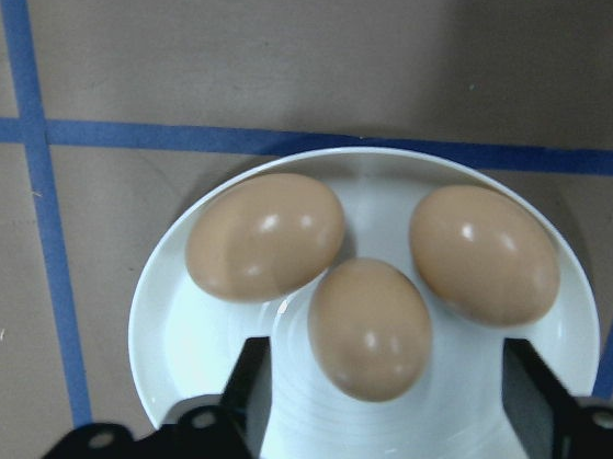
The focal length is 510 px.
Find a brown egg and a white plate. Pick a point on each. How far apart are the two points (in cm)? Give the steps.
Brown egg: at (484, 255), depth ≈ 16.1 cm
White plate: at (186, 335), depth ≈ 21.0 cm
Difference across the image ≈ 11.6 cm
Depth difference = 21.0 − 16.1 = 4.9 cm
Straight-line distance = √(difference across the image² + depth difference²) = √(11.6² + 4.9²) = 12.6 cm
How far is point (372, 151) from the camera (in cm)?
17.3
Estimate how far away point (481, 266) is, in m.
0.16
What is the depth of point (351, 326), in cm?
16.3
